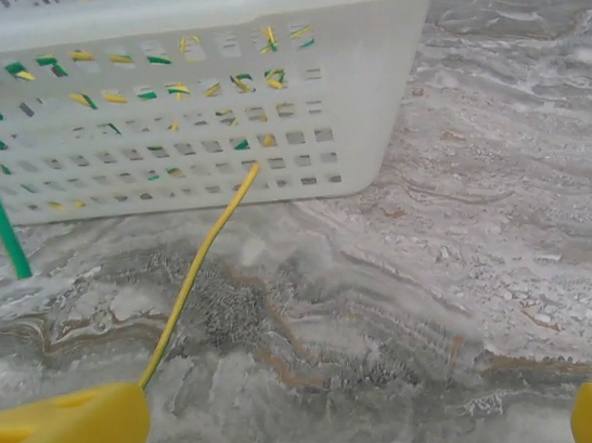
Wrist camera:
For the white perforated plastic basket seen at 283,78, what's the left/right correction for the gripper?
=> left by 0.9 in
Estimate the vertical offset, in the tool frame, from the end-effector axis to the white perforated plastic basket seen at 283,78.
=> up by 2.5 in
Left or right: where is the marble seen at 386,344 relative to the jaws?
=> right
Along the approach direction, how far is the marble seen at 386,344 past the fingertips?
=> 2.1 in
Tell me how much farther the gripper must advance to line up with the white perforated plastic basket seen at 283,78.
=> 2.6 in
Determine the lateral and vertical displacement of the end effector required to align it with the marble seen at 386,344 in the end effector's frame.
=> right by 0.4 in, down by 1.0 in
